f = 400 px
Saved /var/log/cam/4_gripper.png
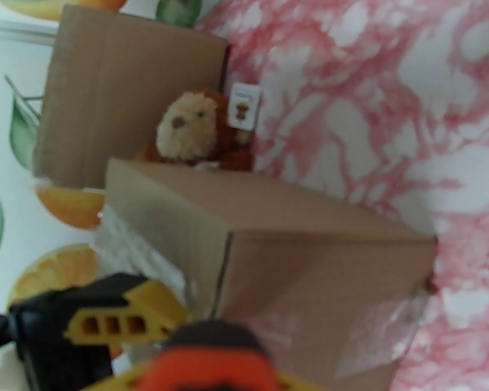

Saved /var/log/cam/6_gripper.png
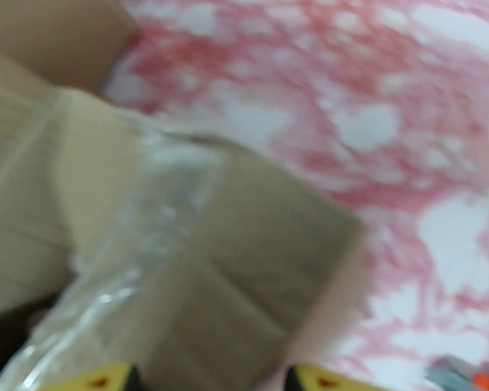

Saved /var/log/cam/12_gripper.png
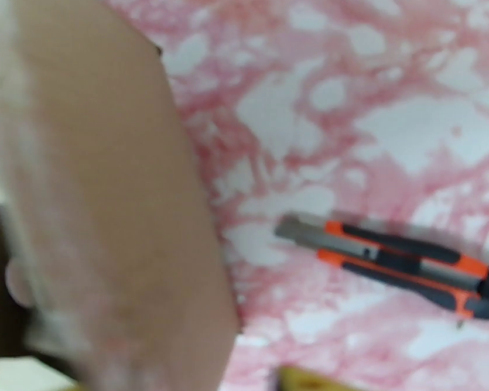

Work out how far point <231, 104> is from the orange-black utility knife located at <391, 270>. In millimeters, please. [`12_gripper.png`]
180 mm.
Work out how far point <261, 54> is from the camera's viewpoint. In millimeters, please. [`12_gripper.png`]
312 mm.
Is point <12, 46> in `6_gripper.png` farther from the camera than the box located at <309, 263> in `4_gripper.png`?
Yep.
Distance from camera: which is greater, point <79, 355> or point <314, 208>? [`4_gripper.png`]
Point <314, 208>.
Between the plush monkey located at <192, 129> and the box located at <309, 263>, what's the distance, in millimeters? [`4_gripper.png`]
273 mm.
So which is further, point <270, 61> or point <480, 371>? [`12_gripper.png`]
Point <270, 61>.
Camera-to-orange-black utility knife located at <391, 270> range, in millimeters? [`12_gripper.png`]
247 mm.
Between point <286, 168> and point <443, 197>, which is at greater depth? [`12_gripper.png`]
Point <286, 168>.
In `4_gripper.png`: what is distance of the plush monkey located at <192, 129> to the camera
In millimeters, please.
416 mm.
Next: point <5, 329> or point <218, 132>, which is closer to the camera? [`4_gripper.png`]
Point <5, 329>.
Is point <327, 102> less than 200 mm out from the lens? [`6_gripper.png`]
Nope.
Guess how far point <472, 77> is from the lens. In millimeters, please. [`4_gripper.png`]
216 mm.
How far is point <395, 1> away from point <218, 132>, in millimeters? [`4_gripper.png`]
240 mm.
